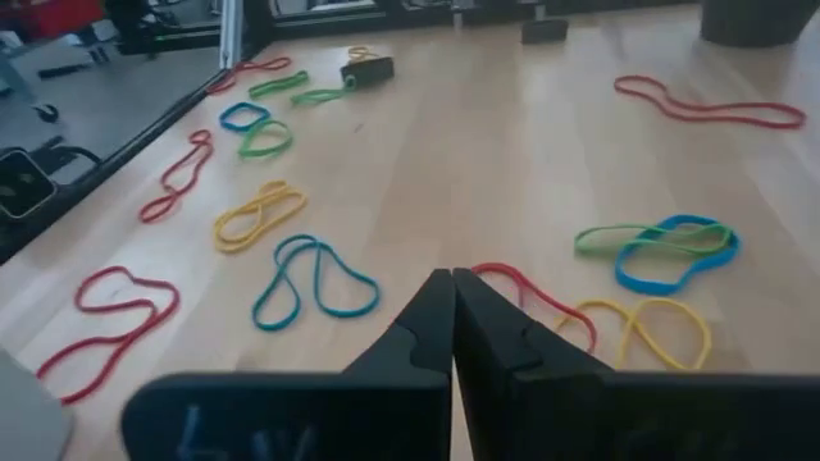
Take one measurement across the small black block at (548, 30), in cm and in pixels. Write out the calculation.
Actual size ≈ 5.3 cm
Edge pixels: (522, 33), (567, 29)
Apparent size = √((567 - 522)² + (33 - 29)²) = 45 px
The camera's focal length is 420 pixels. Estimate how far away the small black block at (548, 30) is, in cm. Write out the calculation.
Distance = focal length · actual size / apparent size = 420 · 5.3 / 45 = 49.5 cm
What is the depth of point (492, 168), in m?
0.312
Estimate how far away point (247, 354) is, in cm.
21.6
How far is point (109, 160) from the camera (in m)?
0.410
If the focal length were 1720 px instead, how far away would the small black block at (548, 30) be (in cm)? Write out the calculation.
Distance = focal length · actual size / apparent size = 1720 · 5.3 / 45 = 202.6 cm
